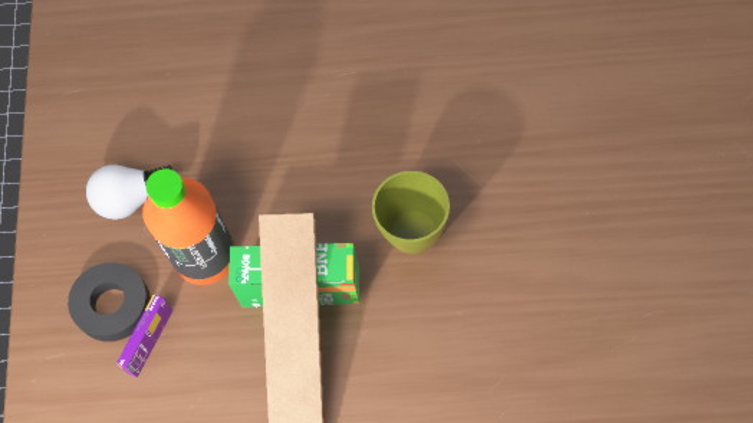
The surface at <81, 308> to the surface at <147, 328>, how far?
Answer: 7cm.
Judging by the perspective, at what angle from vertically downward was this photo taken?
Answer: 24°.
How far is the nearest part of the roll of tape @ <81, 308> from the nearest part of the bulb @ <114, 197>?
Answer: 4cm.
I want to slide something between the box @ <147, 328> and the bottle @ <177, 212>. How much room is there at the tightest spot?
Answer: 3cm.
